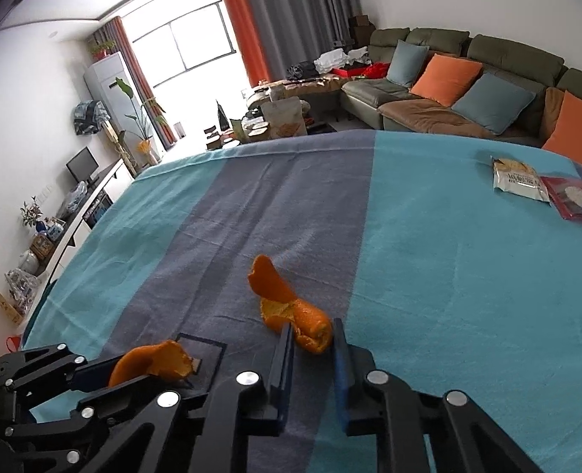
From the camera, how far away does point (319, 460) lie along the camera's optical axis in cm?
8.1

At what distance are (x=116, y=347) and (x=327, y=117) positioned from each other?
7.644 feet

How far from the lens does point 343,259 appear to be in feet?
0.529

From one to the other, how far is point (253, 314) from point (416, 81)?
6.612ft

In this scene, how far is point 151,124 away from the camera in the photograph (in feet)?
9.566

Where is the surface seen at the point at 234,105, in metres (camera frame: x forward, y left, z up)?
(3.731, 0.912, 2.108)

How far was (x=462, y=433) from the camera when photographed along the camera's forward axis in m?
0.041

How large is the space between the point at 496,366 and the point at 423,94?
176.2 centimetres

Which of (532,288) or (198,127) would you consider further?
(198,127)

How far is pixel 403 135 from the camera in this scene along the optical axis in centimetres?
24.9

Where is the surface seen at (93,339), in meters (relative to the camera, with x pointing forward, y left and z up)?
(0.159, 0.168, -0.079)

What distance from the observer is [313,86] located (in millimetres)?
1971

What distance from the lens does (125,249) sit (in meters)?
0.236

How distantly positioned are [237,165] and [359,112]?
1795 mm

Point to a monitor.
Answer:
[82,165]

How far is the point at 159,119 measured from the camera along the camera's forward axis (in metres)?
2.972

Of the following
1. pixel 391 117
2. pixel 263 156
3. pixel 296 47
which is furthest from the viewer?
pixel 296 47

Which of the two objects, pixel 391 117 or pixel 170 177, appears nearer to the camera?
pixel 170 177
